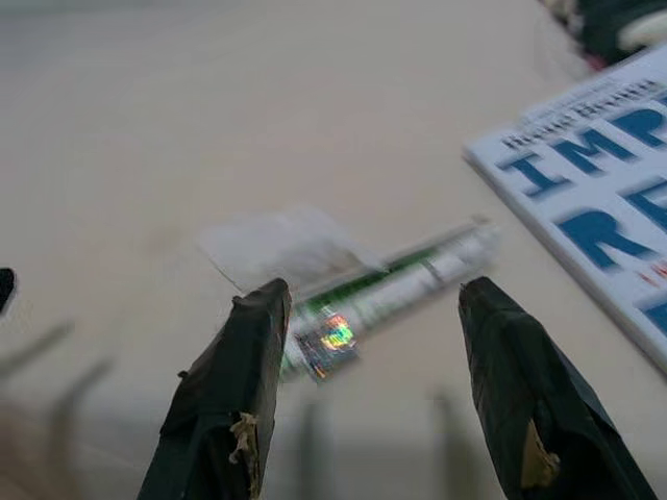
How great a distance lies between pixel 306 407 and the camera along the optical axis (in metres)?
0.187

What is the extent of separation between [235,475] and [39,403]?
0.197m

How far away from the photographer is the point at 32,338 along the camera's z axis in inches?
9.23

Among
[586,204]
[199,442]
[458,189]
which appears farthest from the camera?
[458,189]

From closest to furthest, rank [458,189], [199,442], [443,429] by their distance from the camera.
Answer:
[199,442] → [443,429] → [458,189]

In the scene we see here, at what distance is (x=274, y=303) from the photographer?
92 mm

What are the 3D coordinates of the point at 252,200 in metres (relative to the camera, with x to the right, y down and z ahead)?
(-0.055, -0.031, 0.289)

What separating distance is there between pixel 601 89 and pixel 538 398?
0.285 meters

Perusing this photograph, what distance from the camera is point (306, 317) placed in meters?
0.203

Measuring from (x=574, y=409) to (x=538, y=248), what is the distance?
6.72 inches

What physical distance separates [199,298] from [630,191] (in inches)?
9.29

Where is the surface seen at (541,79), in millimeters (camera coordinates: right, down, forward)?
(173, -139, 351)

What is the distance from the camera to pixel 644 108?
0.839 ft

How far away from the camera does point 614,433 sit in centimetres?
6.3

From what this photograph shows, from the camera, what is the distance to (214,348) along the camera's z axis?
0.078 metres

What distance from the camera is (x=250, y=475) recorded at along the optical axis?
0.071 metres

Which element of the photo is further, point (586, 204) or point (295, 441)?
point (586, 204)

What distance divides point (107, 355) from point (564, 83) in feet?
1.236

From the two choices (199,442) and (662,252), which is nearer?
(199,442)

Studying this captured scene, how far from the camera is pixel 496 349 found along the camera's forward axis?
8.2 cm

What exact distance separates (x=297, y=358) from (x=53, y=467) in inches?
4.70

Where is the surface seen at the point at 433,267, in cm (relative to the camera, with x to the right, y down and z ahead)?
(5.0, 1.1, 21.4)
